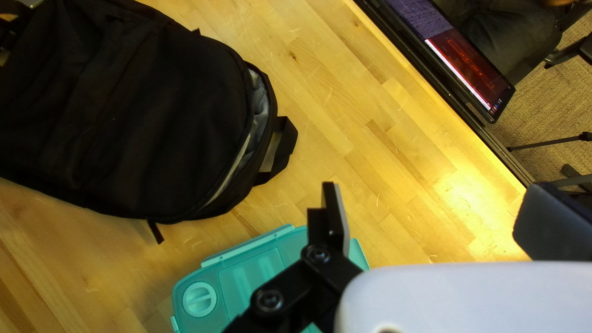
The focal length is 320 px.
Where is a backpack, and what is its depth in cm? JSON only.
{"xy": [140, 121], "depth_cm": 42.5}
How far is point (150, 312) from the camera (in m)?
0.471
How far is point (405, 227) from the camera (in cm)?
52.5
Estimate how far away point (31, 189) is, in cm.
47.6
